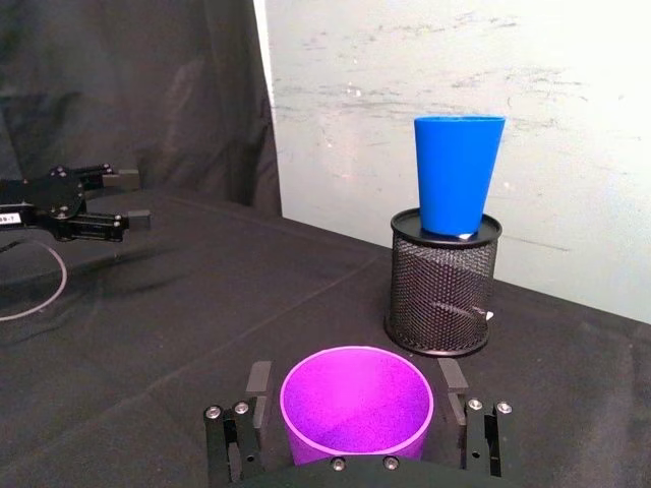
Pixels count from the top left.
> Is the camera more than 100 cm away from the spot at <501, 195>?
nope
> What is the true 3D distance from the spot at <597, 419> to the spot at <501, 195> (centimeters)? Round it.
about 48 cm
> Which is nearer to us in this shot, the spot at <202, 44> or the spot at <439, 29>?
the spot at <439, 29>
